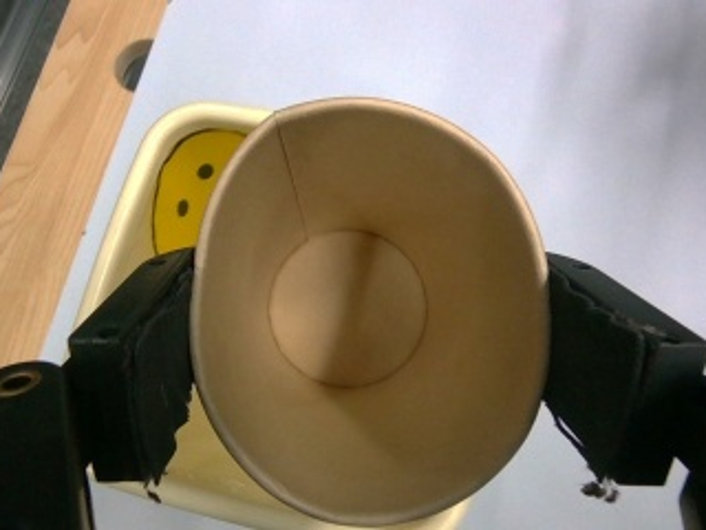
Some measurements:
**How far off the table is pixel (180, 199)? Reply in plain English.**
It's 5.1 inches up.

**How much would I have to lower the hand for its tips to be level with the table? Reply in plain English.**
The drop is 8.9 inches.

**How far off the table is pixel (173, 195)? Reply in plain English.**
It's 5.3 inches up.

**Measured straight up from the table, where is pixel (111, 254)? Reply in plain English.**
It's 6.3 inches up.

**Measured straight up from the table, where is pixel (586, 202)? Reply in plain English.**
It's 0.0 inches up.

